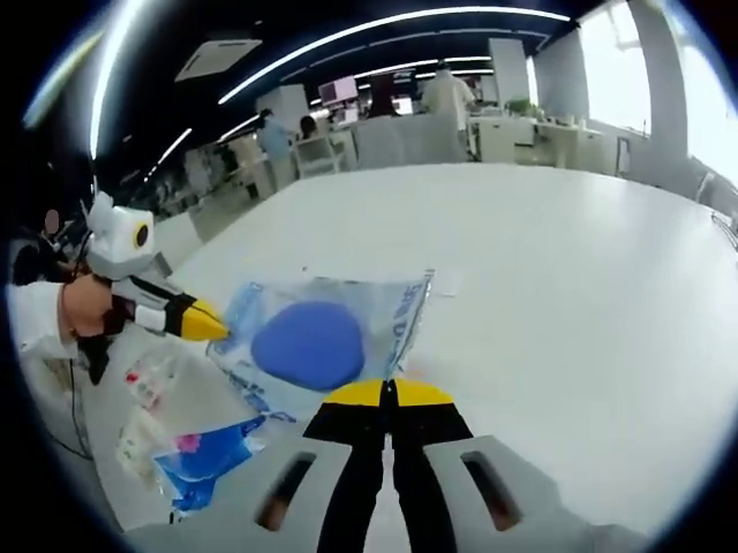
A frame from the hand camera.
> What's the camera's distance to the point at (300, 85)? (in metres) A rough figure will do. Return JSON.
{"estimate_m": 4.1}
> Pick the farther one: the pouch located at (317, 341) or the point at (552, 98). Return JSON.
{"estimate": "point at (552, 98)"}
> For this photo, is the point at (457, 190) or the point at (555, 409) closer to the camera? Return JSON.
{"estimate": "point at (555, 409)"}
